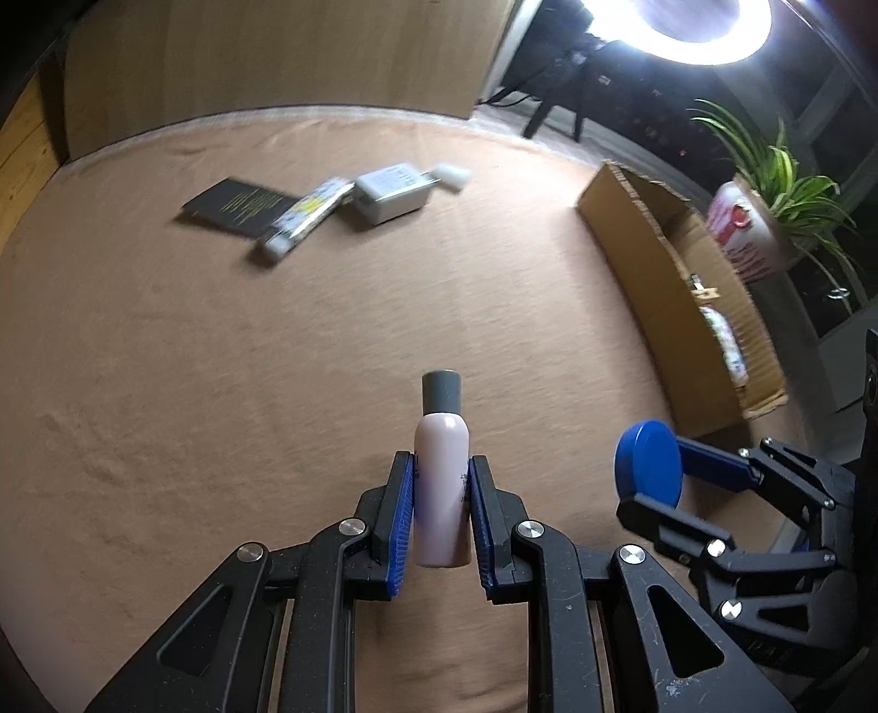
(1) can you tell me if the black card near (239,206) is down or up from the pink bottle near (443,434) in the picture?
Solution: Up
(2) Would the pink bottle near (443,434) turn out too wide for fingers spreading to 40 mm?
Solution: No
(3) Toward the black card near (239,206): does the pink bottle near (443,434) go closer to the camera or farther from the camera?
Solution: Farther
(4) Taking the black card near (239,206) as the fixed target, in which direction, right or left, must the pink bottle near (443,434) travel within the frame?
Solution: Left
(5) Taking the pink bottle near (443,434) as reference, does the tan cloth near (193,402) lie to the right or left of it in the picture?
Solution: Left
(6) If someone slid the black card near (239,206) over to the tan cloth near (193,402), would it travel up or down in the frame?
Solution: Down
